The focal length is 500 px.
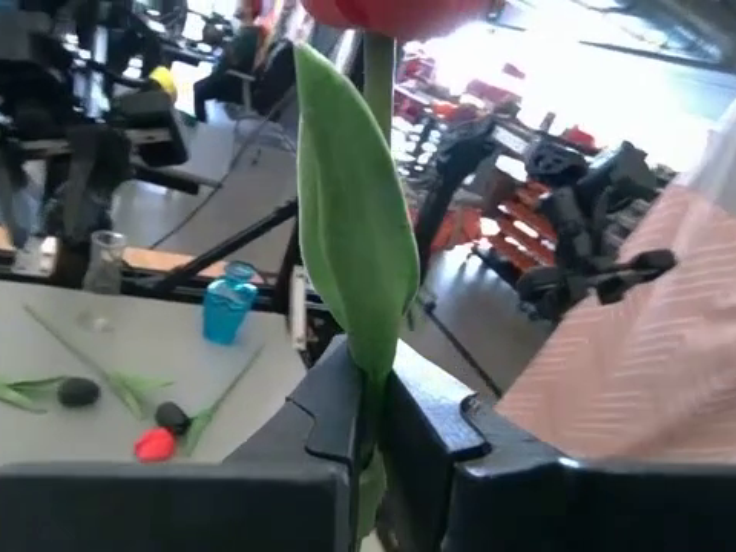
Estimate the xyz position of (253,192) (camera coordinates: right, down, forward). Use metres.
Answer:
(-0.907, -0.659, 3.870)

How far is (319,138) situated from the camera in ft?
0.26

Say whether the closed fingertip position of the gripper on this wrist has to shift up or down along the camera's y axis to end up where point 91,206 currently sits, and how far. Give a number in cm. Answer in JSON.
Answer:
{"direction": "up", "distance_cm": 6.9}

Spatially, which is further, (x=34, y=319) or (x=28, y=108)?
(x=34, y=319)

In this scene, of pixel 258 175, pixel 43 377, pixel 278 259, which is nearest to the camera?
pixel 43 377

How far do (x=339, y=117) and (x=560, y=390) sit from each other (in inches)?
91.84

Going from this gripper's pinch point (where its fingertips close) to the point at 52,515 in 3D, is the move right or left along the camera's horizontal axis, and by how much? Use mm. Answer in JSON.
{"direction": "left", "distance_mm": 23}

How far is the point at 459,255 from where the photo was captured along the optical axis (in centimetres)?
441.7

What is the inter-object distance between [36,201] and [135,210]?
2.77 meters

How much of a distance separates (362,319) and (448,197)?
0.87 m

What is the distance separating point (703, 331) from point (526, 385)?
76.4cm

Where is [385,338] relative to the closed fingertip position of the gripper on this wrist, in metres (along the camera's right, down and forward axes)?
(0.003, -0.009, -0.020)

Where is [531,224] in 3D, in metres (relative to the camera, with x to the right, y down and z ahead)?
(1.326, -0.420, 4.207)

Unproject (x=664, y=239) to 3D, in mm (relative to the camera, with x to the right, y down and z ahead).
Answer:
(1111, -135, 1965)

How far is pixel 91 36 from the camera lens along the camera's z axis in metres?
0.37

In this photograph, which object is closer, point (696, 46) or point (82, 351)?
point (82, 351)

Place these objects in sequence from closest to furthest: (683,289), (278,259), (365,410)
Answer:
(365,410)
(278,259)
(683,289)

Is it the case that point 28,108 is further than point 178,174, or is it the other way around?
point 178,174

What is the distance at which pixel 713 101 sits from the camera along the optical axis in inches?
176.48

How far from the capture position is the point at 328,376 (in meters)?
0.08

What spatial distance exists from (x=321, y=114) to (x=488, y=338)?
3242 millimetres

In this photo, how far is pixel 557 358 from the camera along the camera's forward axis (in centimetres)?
224.8

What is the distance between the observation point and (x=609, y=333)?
208.1 cm

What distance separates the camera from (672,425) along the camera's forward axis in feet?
5.88

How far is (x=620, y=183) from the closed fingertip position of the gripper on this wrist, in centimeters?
58.7

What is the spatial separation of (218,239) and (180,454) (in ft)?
8.25

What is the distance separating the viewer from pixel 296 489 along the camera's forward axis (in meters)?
0.03
